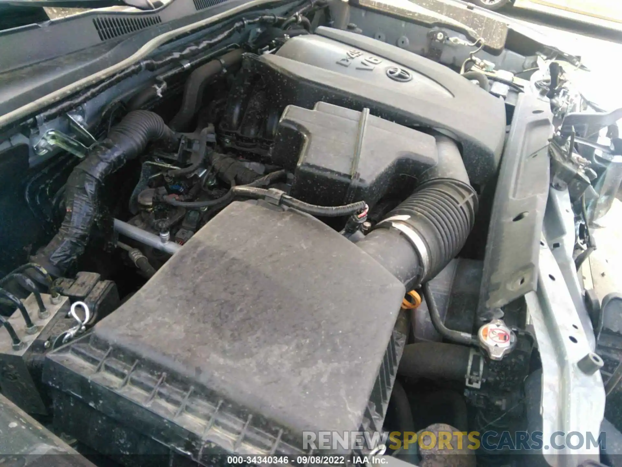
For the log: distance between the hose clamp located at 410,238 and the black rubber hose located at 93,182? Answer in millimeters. 402 mm.
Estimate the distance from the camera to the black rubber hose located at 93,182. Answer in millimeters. 805 mm.
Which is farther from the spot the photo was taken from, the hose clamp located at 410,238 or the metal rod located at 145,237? The metal rod.
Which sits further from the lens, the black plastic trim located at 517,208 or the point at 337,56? The point at 337,56.
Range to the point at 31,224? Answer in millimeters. 809 mm.
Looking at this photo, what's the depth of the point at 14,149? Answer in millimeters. 737 mm.
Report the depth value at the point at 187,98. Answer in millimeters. 1034 mm.
